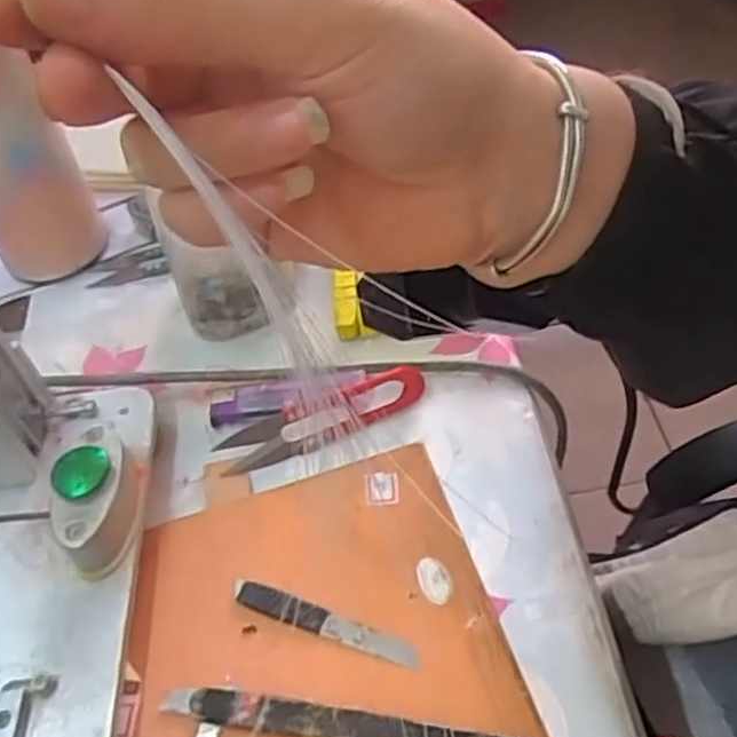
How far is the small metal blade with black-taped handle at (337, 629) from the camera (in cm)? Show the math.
Opposite edges: (234, 589), (417, 657)
True span ≈ 7.8 cm
Apparent span = sqrt((417 - 234)^2 + (657 - 589)^2) = 195 px
Focal length ≈ 790 px
Distance = focal length * true span / apparent span = 790 * 7.8 / 195 = 31.6 cm
